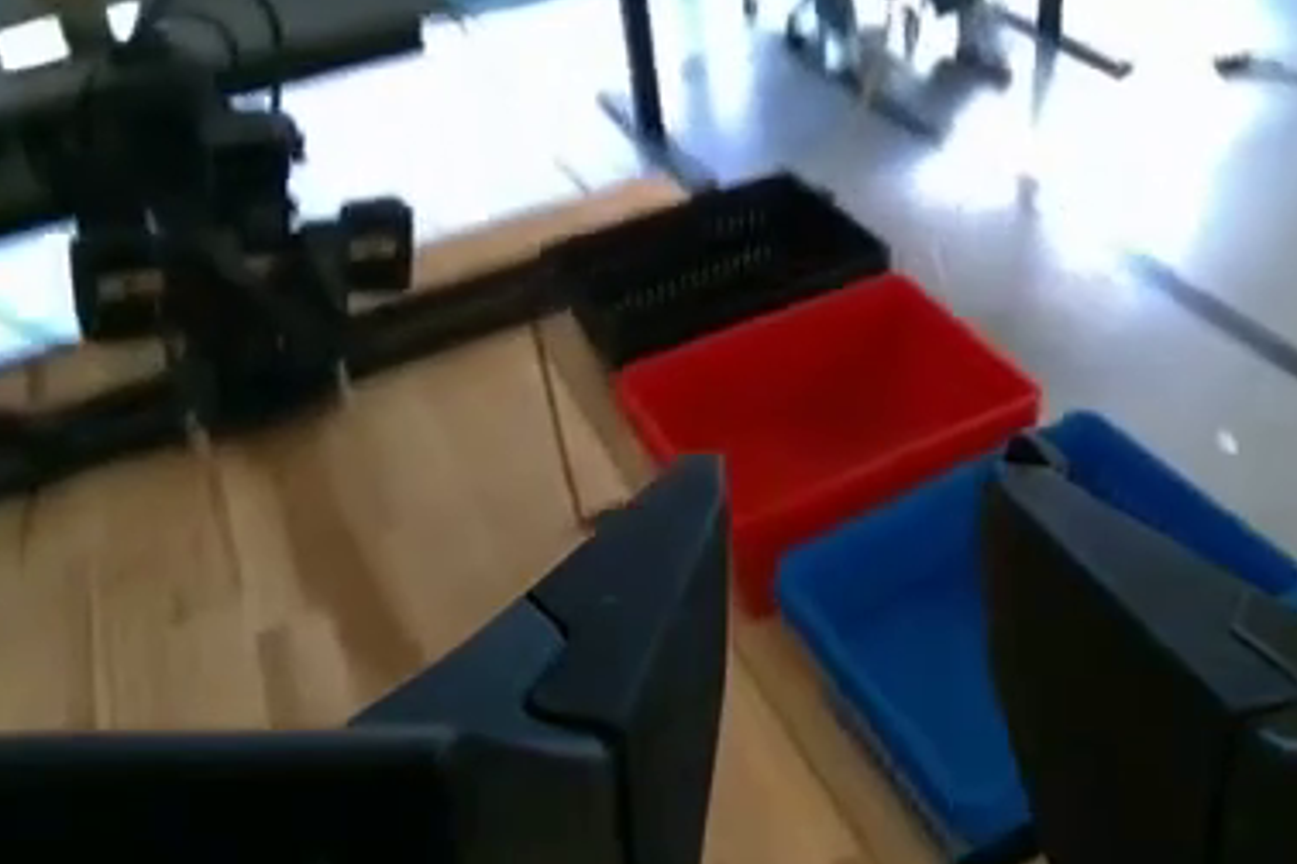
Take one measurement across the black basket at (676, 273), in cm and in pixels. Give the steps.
True size ≈ 16.2 cm
Edge pixels: (575, 310), (840, 214)
Size in the image = √((840 - 575)² + (310 - 214)²) = 282 px
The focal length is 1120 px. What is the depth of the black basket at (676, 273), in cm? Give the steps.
Depth = focal length · true size / size in the image = 1120 · 16.2 / 282 = 64.3 cm
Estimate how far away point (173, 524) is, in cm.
73.3
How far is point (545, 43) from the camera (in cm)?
329.7
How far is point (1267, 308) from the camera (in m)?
2.173
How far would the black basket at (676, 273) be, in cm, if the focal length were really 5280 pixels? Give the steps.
Depth = focal length · true size / size in the image = 5280 · 16.2 / 282 = 303.3 cm
